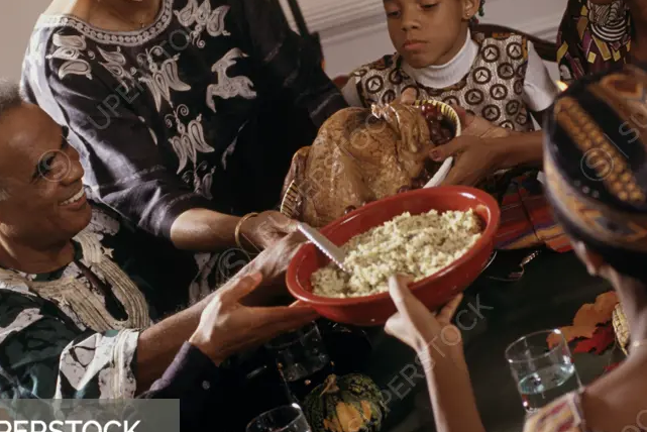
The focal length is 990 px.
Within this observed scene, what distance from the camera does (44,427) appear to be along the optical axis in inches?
85.0

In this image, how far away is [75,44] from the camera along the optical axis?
8.22 feet

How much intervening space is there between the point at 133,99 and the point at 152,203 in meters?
0.27

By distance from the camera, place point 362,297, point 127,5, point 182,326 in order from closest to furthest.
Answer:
point 362,297
point 182,326
point 127,5

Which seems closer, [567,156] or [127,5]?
[567,156]

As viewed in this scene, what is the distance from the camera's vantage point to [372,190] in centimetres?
222

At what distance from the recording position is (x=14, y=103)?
2194 mm

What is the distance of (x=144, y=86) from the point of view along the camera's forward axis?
2572 millimetres

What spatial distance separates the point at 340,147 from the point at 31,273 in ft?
2.44

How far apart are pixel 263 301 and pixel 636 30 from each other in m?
1.13

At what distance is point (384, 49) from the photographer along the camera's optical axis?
3117 millimetres

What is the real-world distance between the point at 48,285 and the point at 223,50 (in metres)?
0.80

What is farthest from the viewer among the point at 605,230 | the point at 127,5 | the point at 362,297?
the point at 127,5

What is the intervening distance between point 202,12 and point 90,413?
1.10 meters

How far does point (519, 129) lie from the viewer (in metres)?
2.57

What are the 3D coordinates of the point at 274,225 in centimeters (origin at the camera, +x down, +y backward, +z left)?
(2, -226, 11)

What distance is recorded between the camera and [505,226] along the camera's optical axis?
220 centimetres

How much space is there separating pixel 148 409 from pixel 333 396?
457 millimetres

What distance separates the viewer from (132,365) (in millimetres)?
2148

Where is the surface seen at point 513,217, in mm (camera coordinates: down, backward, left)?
(3, -2218, -428)

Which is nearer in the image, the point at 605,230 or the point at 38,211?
the point at 605,230

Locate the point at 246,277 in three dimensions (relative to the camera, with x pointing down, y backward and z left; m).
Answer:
(0.13, -2.06, 0.16)

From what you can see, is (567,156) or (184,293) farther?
(184,293)
